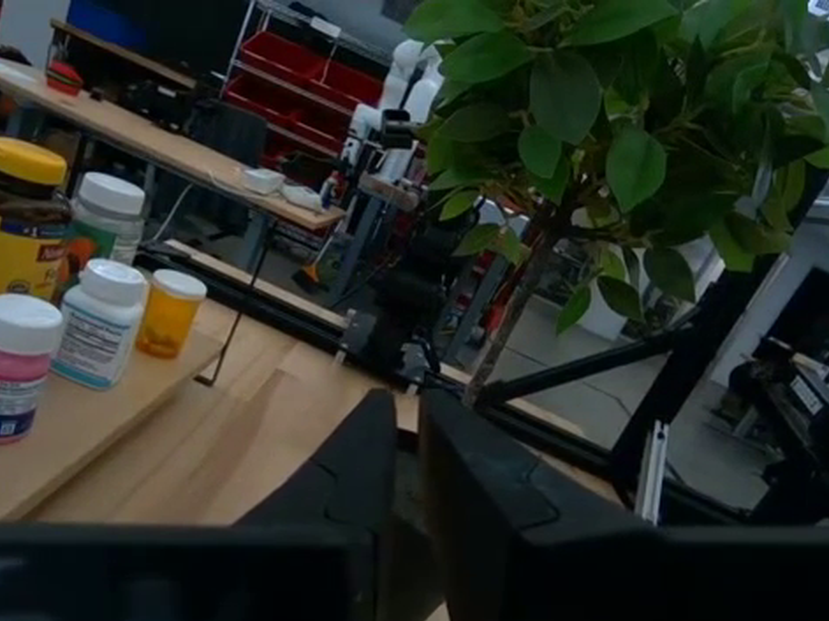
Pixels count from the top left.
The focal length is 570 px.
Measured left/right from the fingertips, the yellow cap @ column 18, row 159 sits 23.4 cm left.
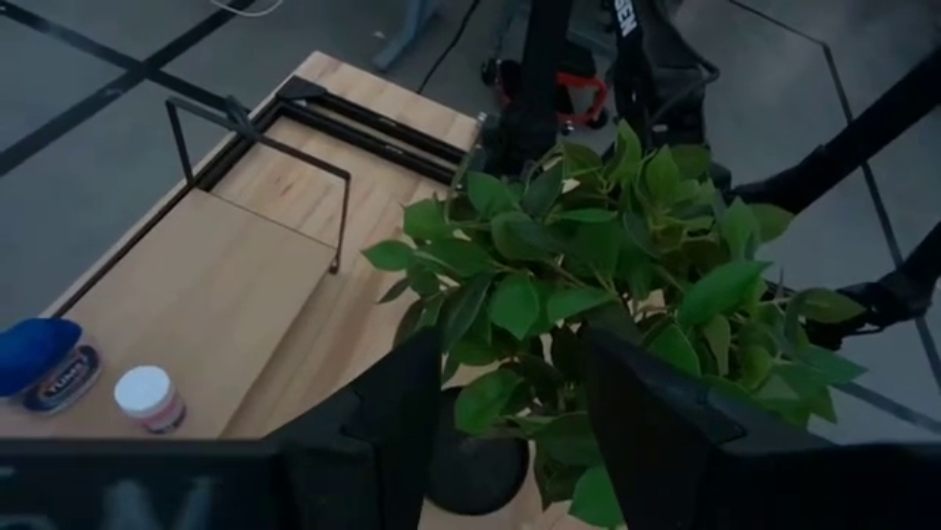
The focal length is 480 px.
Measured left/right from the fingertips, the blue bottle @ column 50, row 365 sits 35.0 cm left.
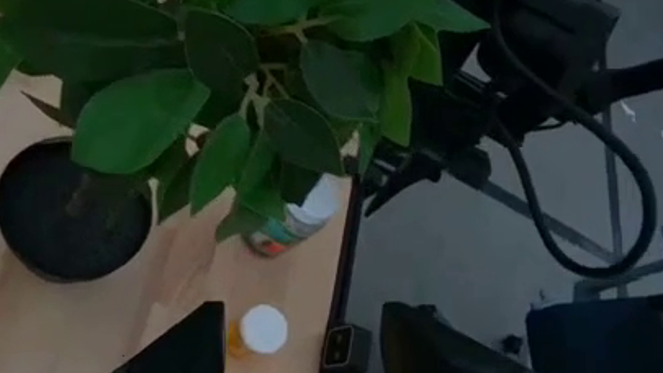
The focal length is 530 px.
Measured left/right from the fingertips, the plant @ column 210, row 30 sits 2.3 cm left.
